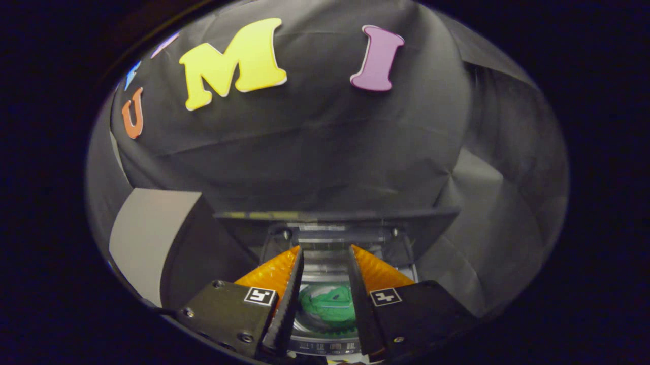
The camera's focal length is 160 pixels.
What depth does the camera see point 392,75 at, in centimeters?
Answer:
around 36.2 cm
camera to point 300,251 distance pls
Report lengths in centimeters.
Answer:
around 13.6 cm
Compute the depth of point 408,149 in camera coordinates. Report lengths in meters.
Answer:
around 0.552 m
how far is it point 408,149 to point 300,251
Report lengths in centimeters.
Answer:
around 57.1 cm
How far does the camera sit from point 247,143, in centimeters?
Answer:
around 50.4 cm
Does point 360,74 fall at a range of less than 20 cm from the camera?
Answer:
nope
